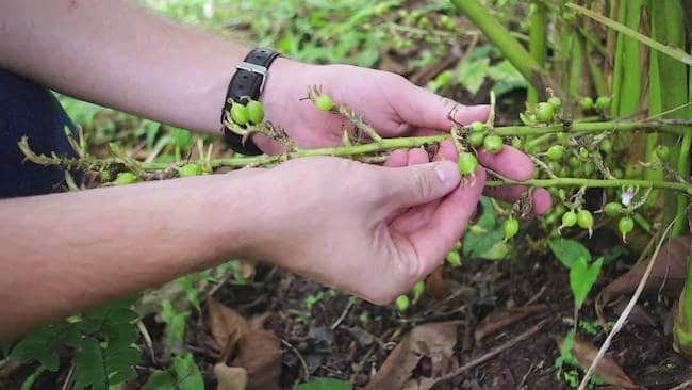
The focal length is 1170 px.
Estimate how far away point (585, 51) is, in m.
0.831
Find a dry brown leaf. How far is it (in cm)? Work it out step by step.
Location: (659, 274)
Opposite edges: (596, 304), (689, 255)
Size in pixels = √((689 − 596)² + (304 − 255)²) = 105 px
Physical size ≈ 6.5 cm
Depth = focal length × physical size / size in pixels = 1170 × 6.5 / 105 = 72.4 cm
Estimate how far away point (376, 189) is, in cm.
61.4
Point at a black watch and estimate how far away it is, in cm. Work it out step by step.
Location: (244, 88)
Opposite edges: (233, 150), (258, 48)
Size in pixels = √((258 − 233)² + (150 − 48)²) = 105 px
Physical size ≈ 7.0 cm
Depth = focal length × physical size / size in pixels = 1170 × 7.0 / 105 = 78.0 cm
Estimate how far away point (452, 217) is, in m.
0.654
